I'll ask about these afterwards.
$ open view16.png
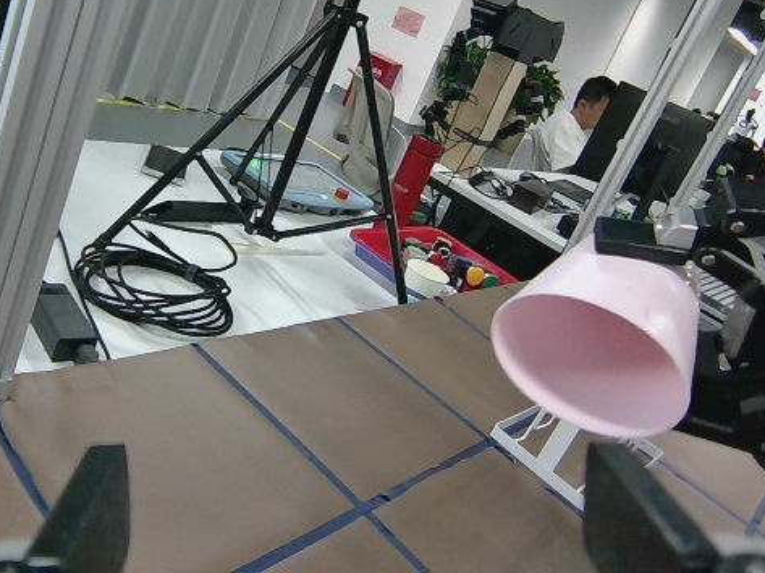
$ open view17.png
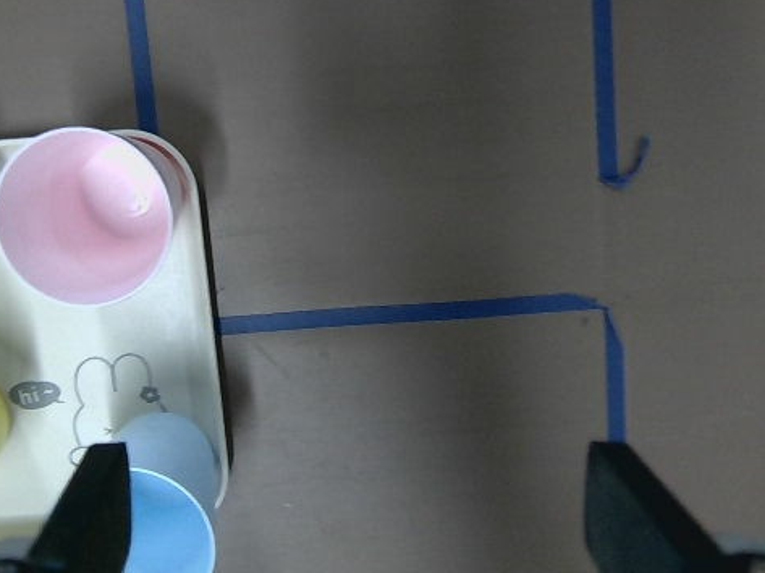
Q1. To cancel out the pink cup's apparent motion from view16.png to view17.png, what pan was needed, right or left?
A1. Left

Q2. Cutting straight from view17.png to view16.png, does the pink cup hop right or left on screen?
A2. Right

